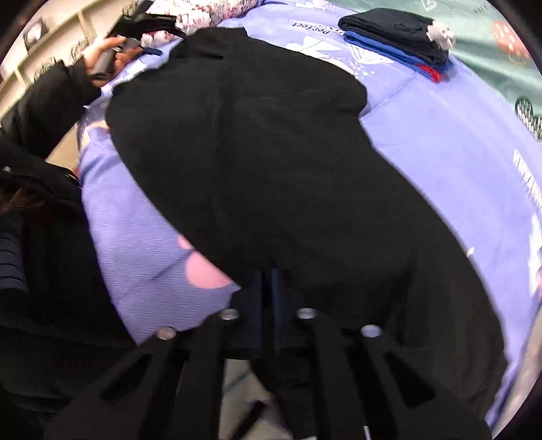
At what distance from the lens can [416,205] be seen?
0.511 feet

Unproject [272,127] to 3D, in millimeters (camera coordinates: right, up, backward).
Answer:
(3, 87, -180)

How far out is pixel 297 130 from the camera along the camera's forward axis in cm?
18.1

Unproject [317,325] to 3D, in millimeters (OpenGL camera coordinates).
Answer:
(18, -37, -67)

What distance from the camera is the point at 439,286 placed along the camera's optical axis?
12.1 centimetres

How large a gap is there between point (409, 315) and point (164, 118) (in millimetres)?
296

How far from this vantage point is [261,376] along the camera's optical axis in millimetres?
99

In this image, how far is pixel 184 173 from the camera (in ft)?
0.53

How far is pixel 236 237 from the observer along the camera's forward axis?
0.14 meters

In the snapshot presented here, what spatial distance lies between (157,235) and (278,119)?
0.497 ft

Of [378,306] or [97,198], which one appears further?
[97,198]

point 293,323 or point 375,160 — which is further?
point 375,160

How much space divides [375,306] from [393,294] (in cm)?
1.8

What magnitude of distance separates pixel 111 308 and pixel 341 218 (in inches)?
7.48

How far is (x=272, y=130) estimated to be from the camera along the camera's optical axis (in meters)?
0.18

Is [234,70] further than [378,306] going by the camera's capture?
Yes

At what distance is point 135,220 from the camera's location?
148mm

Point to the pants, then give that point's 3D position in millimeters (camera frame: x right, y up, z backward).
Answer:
(271,162), at (2, 47, -164)
